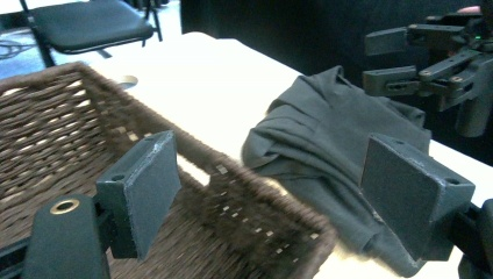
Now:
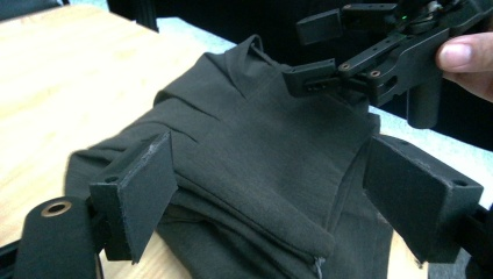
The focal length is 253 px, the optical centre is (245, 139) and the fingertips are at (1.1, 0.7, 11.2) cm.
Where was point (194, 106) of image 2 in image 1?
[301, 111]
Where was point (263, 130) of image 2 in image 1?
[347, 132]
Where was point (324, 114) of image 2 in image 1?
[390, 125]
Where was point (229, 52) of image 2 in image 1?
[320, 76]
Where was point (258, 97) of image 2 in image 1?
[343, 108]
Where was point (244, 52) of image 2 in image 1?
[333, 77]
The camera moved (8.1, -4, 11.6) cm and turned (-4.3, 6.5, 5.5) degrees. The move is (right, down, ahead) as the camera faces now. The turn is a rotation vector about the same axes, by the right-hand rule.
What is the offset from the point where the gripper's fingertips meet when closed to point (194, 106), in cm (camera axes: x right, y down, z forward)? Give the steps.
Same point in image 1: (301, 111)
Lens distortion: small
Corrected for the turn = (301, 111) rotated by (4.3, -6.5, -5.5) degrees = (268, 88)
Shift in x = 268 - 194 = 74 px
Pixels from centre = 268 - 245 = 23 px
Depth = (focal length * move right - pixels from centre * move ahead) / shift = (253 * 8.1 - 23 * 11.6) / 74 = (2049.3 - 266.8) / 74 = 1782.5 / 74 = 24.1 cm
Right of the camera = (x - centre x) * depth / focal length = (194 - 245) * 24.1 / 253 = -4.9 cm
Down from the camera = (y - centre y) * depth / focal length = (106 - 139) * 24.1 / 253 = -3.1 cm
From the fingertips = (right, down, depth) - fingertips = (-4.9, -3.1, 24.1) - (1.1, 0.7, 11.2) = (-6.0, -3.8, 12.9) cm
Between the fingers? no
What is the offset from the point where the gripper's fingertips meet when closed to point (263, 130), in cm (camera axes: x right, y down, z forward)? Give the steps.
Same point in image 1: (347, 132)
Lens distortion: small
Corrected for the turn = (347, 132) rotated by (4.3, -6.5, -5.5) degrees = (314, 105)
Shift in x = 314 - 263 = 51 px
Pixels from centre = 314 - 245 = 69 px
Depth = (focal length * move right - pixels from centre * move ahead) / shift = (253 * 8.1 - 69 * 11.6) / 51 = (2049.3 - 800.4) / 51 = 1248.9 / 51 = 24.5 cm
Right of the camera = (x - centre x) * depth / focal length = (263 - 245) * 24.5 / 253 = 1.7 cm
Down from the camera = (y - centre y) * depth / focal length = (130 - 139) * 24.5 / 253 = -0.9 cm
From the fingertips = (right, down, depth) - fingertips = (1.7, -0.9, 24.5) - (1.1, 0.7, 11.2) = (0.6, -1.6, 13.3) cm
Between the fingers? no
